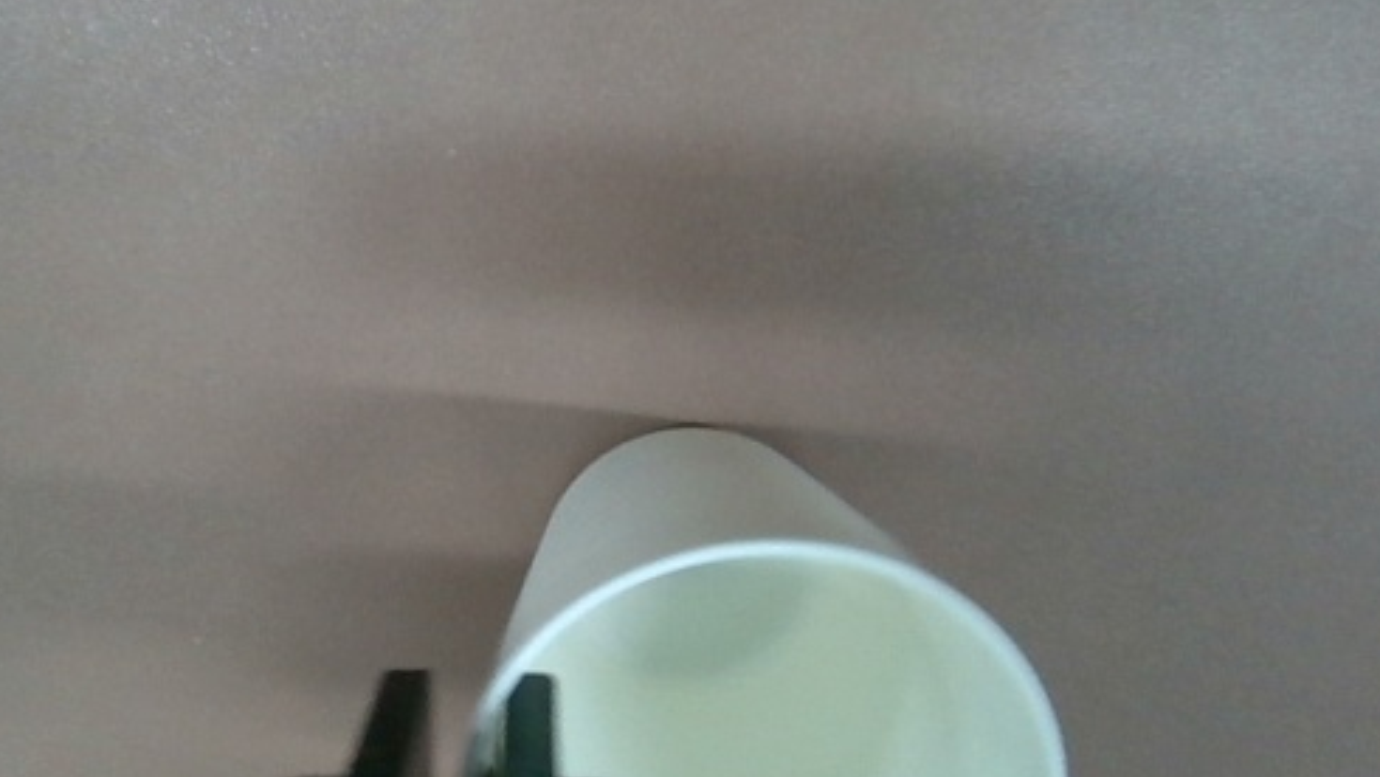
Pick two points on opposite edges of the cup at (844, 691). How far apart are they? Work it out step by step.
Actual size ≈ 6.9 cm
Endpoints: (497, 672), (1048, 703)
Size in pixels = √((1048 − 497)² + (703 − 672)²) = 552 px
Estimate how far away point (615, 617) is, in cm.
22.0
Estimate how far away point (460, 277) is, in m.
0.21
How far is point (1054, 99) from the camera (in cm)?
19.8
